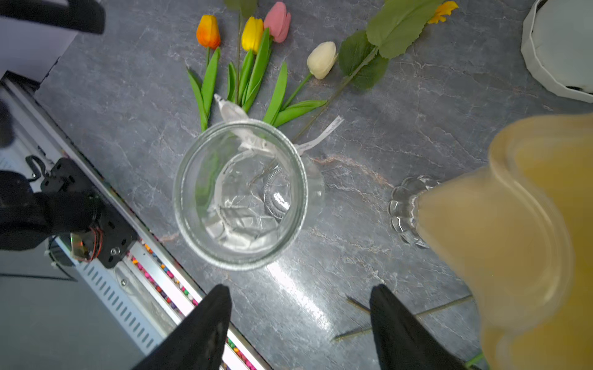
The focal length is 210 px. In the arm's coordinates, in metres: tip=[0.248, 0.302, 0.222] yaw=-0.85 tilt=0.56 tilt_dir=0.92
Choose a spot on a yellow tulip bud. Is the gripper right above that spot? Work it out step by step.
Yellow tulip bud: at (254, 26)
Where the gripper would land: (316, 230)
Gap right in the image ≈ -0.089 m
Gap up in the image ≈ 0.273 m
Image right, in the arm's axes = (cos(yaw), sin(yaw)) = (cos(-0.85), sin(-0.85)) = (0.660, -0.751)
Image up, in the arm's axes = (-sin(yaw), cos(yaw)) = (0.751, 0.660)
Move = gap right × image right + gap up × image up = -0.089 × (0.660, -0.751) + 0.273 × (0.751, 0.660) = (0.146, 0.247) m
New position = tip + move = (0.248, 0.302) + (0.146, 0.247) = (0.394, 0.549) m
Length of the move = √(0.146² + 0.247²) = 0.287 m
Lined up (within 0.02 m)? 0.287 ≥ 0.02, so no
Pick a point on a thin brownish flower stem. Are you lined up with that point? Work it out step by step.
Thin brownish flower stem: at (371, 55)
Where the gripper would land: (316, 230)
Gap right in the image ≈ 0.075 m
Gap up in the image ≈ 0.223 m
Image right, in the arm's axes = (cos(yaw), sin(yaw)) = (cos(-0.85), sin(-0.85)) = (0.660, -0.751)
Image up, in the arm's axes = (-sin(yaw), cos(yaw)) = (0.751, 0.660)
Move = gap right × image right + gap up × image up = 0.075 × (0.660, -0.751) + 0.223 × (0.751, 0.660) = (0.217, 0.091) m
New position = tip + move = (0.248, 0.302) + (0.217, 0.091) = (0.465, 0.393) m
Length of the move = √(0.217² + 0.091²) = 0.235 m
Lined up (within 0.02 m)? 0.235 ≥ 0.02, so no
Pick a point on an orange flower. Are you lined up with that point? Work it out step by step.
Orange flower: at (207, 34)
Where the gripper would land: (316, 230)
Gap right in the image ≈ -0.167 m
Gap up in the image ≈ 0.277 m
Image right, in the arm's axes = (cos(yaw), sin(yaw)) = (cos(-0.85), sin(-0.85)) = (0.660, -0.751)
Image up, in the arm's axes = (-sin(yaw), cos(yaw)) = (0.751, 0.660)
Move = gap right × image right + gap up × image up = -0.167 × (0.660, -0.751) + 0.277 × (0.751, 0.660) = (0.098, 0.308) m
New position = tip + move = (0.248, 0.302) + (0.098, 0.308) = (0.346, 0.610) m
Length of the move = √(0.098² + 0.308²) = 0.323 m
Lined up (within 0.02 m)? 0.323 ≥ 0.02, so no
